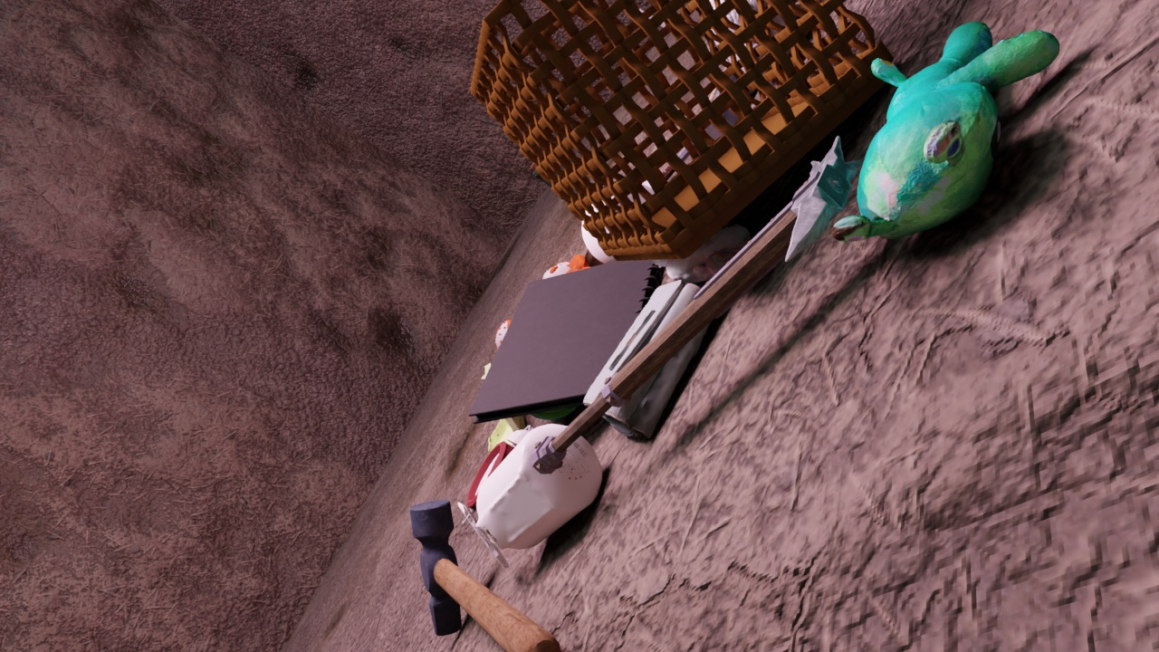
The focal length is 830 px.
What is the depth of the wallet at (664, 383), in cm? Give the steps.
Opposite edges: (696, 284), (614, 429)
True span across the view: about 13.6 cm
Span in pixels = sqrt((696 - 614)^2 + (429 - 284)^2) = 167 px
Distance = focal length * true span / span in pixels = 830 * 13.6 / 167 = 67.6 cm
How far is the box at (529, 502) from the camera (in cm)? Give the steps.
Opposite edges: (472, 529), (587, 441)
True span across the view: about 12.5 cm
Span in pixels = sqrt((587 - 472)^2 + (529 - 441)^2) = 145 px
Distance = focal length * true span / span in pixels = 830 * 12.5 / 145 = 71.6 cm
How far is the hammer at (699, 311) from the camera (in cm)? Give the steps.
Opposite edges: (854, 161), (550, 472)
True span across the view: about 29.0 cm
Span in pixels = sqrt((854 - 550)^2 + (472 - 161)^2) = 435 px
Distance = focal length * true span / span in pixels = 830 * 29.0 / 435 = 55.3 cm
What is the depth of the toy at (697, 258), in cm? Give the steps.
Opposite edges: (665, 275), (750, 234)
True span across the view: about 7.9 cm
Span in pixels = sqrt((750 - 665)^2 + (275 - 234)^2) = 94 px
Distance = focal length * true span / span in pixels = 830 * 7.9 / 94 = 69.8 cm
